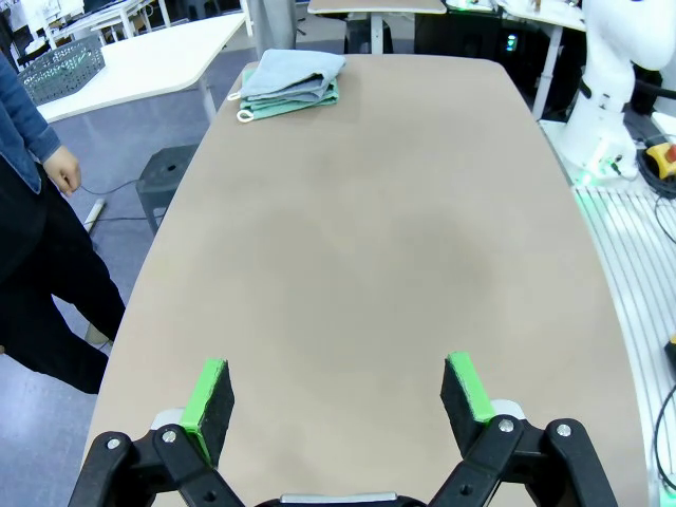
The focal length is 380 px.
Between the mint green towel at (292,106) and the dark grey basket at (60,69), which is nearer the lens? The mint green towel
How far is the grey-blue towel at (294,71) away from the mint green towel at (292,106)? A rough figure will do. 10 centimetres
the camera and the surface at (428,386) less than 20 centimetres apart? Write 1 for yes and 0 for no. 0
Is the grey-blue towel at (294,71) at less than 93 centimetres from the camera? Write 1 for yes and 0 for no. 1
How much distance separates the camera from the surface at (78,89)? A rough figure will do. 92 centimetres
Quick check: how far is the surface at (630,368) from the surface at (500,260)? A rough figure will do. 21 centimetres
How far off is the surface at (293,320) from whoever took this picture? A rough figure will do. 40 centimetres
